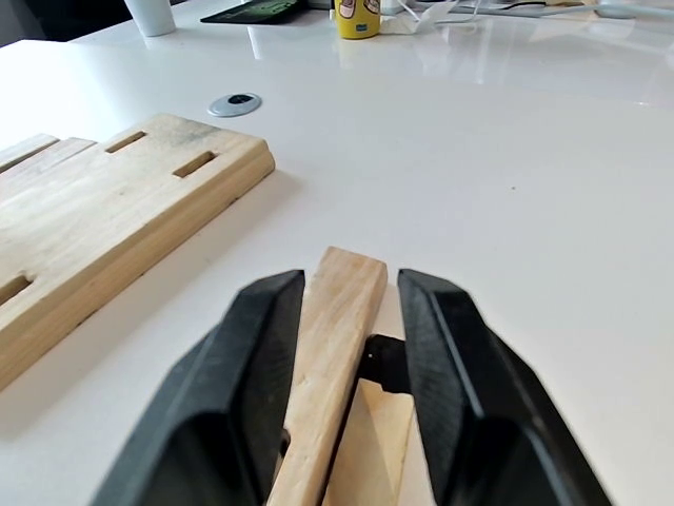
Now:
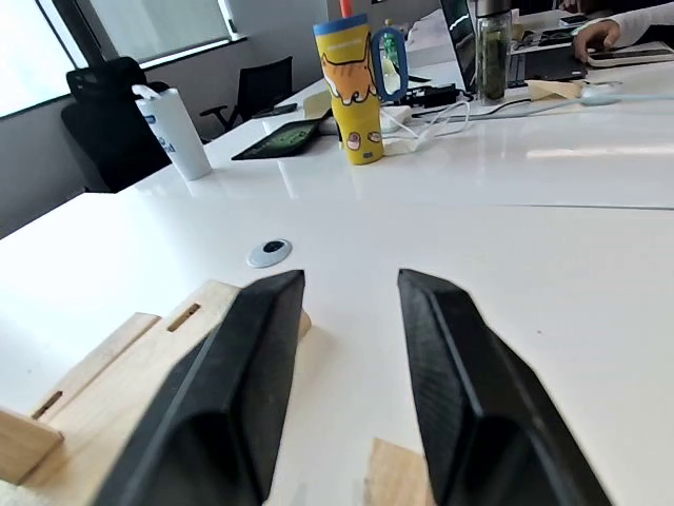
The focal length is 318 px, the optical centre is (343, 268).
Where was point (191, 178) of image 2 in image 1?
[150, 35]
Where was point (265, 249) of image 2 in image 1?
[231, 101]
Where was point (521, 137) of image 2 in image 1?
[530, 35]
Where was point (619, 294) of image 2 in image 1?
[602, 169]
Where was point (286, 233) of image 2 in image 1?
[256, 89]
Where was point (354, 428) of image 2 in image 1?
[308, 258]
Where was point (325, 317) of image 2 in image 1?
[291, 168]
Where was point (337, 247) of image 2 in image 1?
[313, 109]
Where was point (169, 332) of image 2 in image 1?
[103, 156]
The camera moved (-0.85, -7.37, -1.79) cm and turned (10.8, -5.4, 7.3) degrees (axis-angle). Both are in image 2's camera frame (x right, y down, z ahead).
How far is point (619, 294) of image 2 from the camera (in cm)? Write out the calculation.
In image 1: (602, 169)
Lens distortion: small
Corrected for the turn = (602, 169) rotated by (-10.8, 5.4, -7.3) degrees = (629, 192)
Disparity in y = 192 - 294 = -102 px
Pixels from centre = 192 - 268 = -76 px
Depth = (focal length × move down - pixels from centre × move ahead) / disparity = (318 × (-7.37) - (-76) × (-1.79)) / (-102) = (-2343.66 - 136.04) / (-102) = -2479.7 / (-102) = 24.3 cm
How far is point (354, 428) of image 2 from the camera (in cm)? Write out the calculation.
In image 1: (308, 258)
Lens distortion: small
Corrected for the turn = (308, 258) rotated by (-10.8, 5.4, -7.3) degrees = (341, 321)
Disparity in y = 321 - 428 = -107 px
Pixels from centre = 321 - 268 = 53 px
Depth = (focal length × move down - pixels from centre × move ahead) / disparity = (318 × (-7.37) - 53 × (-1.79)) / (-107) = (-2343.66 - (-94.87)) / (-107) = -2248.79 / (-107) = 21.0 cm
